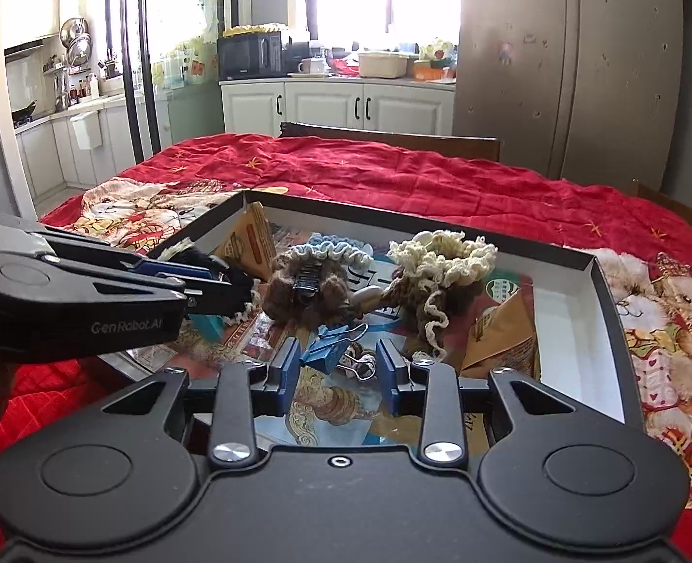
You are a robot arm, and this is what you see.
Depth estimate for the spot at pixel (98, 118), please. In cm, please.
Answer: roughly 209.7 cm
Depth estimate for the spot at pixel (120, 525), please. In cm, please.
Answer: roughly 3.4 cm
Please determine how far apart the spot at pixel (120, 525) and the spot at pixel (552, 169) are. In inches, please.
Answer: roughly 56.8 in
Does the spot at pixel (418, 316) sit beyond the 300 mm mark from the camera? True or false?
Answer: false
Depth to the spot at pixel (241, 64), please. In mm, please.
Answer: roughly 1738 mm
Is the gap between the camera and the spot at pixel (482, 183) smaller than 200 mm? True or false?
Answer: false
